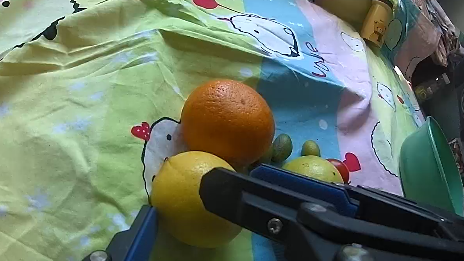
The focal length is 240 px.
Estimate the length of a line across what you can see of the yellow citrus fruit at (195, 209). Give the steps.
Real size ≈ 5.1 cm
Endpoints: (188, 151), (200, 247)
Size in pixels = sqrt((200 - 188)^2 + (247 - 151)^2) = 97 px
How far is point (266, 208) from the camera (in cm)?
7.0
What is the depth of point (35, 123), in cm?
12.9
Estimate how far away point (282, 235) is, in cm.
6.3
